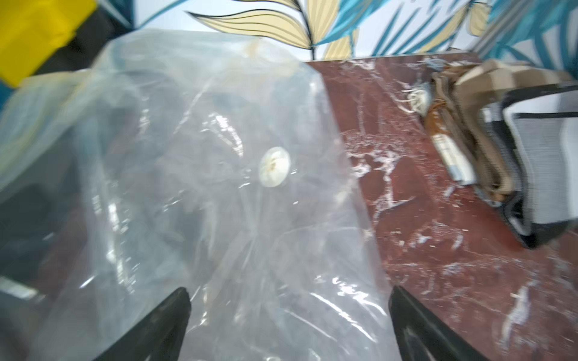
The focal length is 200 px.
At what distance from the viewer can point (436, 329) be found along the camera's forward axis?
2.68 inches

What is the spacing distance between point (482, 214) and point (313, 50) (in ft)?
1.510

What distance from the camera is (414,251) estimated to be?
30.9cm

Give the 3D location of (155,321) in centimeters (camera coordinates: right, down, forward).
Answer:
(-4.8, 4.8, 7.3)

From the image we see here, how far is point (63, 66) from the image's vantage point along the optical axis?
0.218 m

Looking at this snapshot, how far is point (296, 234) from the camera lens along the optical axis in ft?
0.958

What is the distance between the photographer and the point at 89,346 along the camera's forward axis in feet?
0.693

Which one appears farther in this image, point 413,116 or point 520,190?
point 413,116

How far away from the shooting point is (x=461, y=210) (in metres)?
0.356

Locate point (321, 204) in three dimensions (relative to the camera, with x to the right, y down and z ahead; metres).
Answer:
(0.051, 0.036, 0.318)

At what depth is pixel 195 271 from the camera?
0.822 feet

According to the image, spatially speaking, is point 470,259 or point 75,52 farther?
point 470,259

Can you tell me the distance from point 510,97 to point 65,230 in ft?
2.237

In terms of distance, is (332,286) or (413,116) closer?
(332,286)

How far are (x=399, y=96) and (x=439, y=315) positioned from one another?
397 millimetres

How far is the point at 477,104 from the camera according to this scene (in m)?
0.365

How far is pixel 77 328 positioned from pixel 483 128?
2.055 ft

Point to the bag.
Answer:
[187,202]
